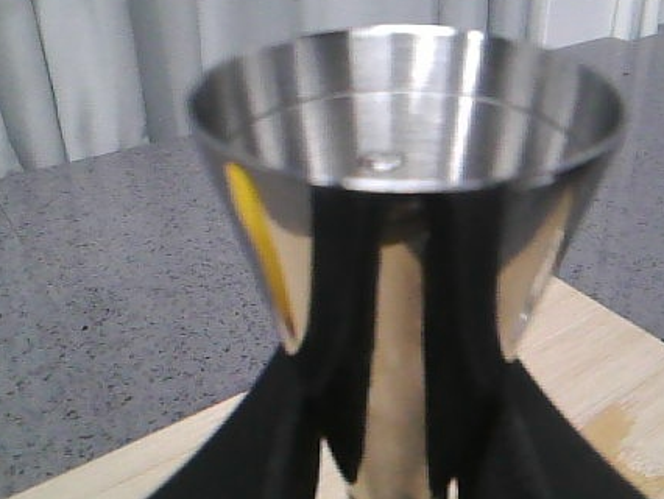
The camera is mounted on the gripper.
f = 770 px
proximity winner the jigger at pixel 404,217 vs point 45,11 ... the jigger at pixel 404,217
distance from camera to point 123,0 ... 55 cm
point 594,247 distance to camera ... 46 cm
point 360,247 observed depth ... 6 cm
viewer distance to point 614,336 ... 36 cm
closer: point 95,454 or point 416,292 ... point 416,292
